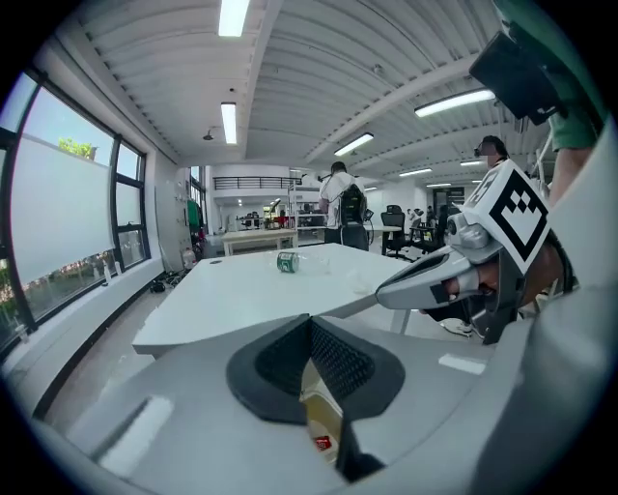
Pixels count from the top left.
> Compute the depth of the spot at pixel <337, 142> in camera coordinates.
roughly 2.95 m
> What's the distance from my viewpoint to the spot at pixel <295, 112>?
roughly 2.00 m
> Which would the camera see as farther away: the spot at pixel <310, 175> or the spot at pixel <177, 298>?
the spot at pixel <310, 175>
